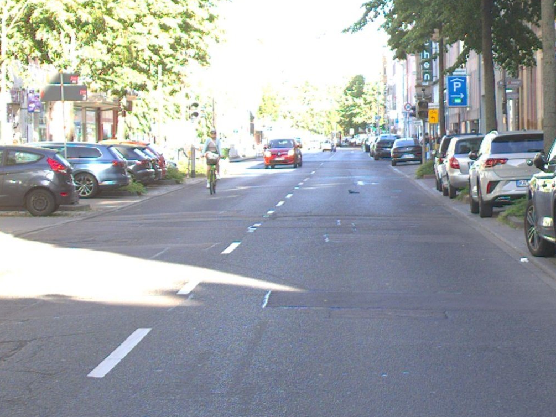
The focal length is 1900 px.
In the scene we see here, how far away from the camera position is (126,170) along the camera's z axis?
163ft

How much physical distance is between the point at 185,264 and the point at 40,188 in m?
17.9

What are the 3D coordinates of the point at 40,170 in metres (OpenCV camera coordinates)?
(-4.85, -0.78, 38.95)

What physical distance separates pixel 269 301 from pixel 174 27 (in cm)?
4533

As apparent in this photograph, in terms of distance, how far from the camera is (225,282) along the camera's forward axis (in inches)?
735

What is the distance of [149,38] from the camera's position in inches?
2051

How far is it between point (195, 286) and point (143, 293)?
60 cm

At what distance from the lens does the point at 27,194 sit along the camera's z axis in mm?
38993

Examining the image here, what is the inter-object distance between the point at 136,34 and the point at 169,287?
3431 centimetres

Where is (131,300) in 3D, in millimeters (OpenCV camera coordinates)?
(-1313, 819, 17076)

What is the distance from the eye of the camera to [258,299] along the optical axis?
55.8ft

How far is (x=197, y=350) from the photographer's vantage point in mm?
12953

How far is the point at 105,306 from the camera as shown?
16.6 m

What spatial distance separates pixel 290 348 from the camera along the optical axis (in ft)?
42.9

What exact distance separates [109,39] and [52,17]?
9667mm

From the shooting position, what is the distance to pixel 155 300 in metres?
17.1

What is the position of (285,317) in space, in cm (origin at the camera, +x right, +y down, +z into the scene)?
(6, 87, 1531)
